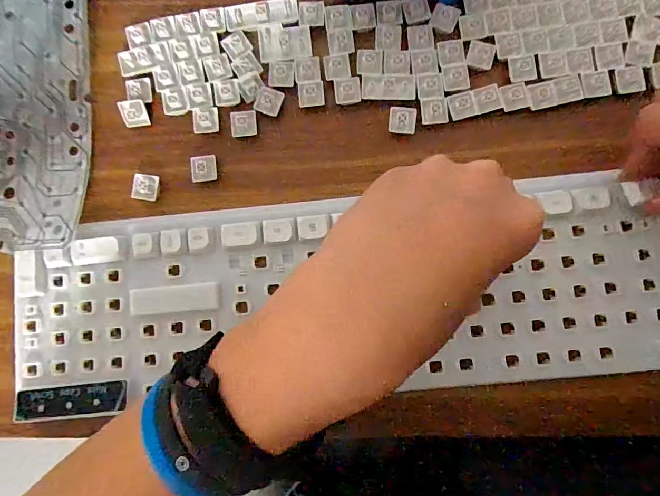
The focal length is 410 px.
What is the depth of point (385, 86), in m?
0.28
